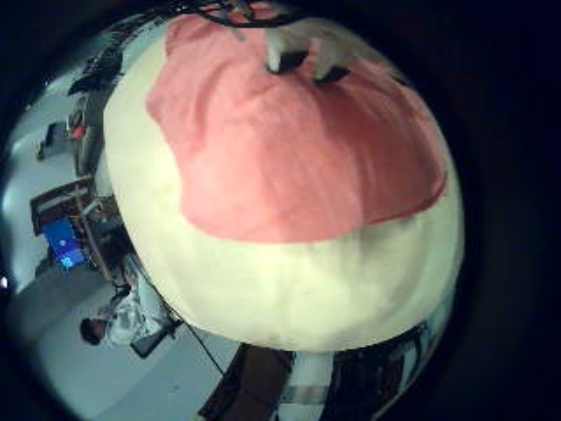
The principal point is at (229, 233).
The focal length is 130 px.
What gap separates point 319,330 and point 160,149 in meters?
0.368

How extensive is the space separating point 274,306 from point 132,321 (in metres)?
1.247

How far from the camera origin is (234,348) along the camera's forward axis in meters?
1.202

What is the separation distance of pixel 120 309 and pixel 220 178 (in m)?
1.414

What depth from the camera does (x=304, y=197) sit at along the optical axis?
6.5 cm

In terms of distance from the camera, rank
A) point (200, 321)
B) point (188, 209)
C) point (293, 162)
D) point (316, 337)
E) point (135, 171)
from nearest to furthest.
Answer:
point (293, 162) < point (188, 209) < point (316, 337) < point (135, 171) < point (200, 321)

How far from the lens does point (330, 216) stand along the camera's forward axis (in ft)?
0.182

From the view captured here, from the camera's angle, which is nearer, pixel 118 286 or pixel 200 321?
pixel 200 321

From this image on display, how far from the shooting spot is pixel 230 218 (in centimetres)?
10.0

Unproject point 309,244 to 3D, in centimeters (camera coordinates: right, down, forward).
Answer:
(8.0, 1.1, 11.9)

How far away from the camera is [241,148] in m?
0.082

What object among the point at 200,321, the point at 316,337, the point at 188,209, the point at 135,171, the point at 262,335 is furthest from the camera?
the point at 200,321

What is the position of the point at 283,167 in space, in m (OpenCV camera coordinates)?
(0.032, -0.039, 0.069)

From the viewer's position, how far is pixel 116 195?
0.893ft

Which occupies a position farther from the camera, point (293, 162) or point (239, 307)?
point (239, 307)

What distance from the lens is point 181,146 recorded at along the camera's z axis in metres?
0.106

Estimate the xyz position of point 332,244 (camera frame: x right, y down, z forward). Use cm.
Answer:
(10.0, 1.1, 10.7)

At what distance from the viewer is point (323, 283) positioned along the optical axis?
0.410 feet

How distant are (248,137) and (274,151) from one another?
2.3 cm

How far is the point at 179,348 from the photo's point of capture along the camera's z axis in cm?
132.9

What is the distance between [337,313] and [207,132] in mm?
254

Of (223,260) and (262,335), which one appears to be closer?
(223,260)

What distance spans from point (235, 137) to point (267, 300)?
0.196 m
